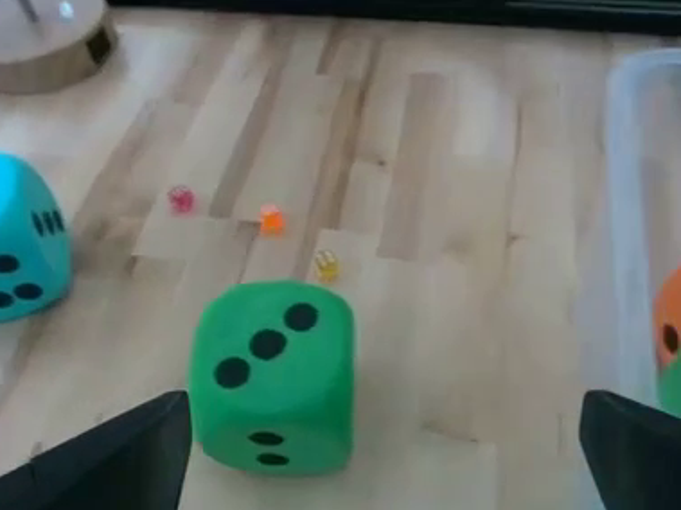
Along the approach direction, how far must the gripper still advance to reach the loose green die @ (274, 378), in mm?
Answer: 143 mm ahead.
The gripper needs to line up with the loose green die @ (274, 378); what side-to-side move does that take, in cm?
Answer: From here, 4.0 cm to the left.
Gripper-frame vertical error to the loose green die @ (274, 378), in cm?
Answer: You'd move 6.4 cm down.
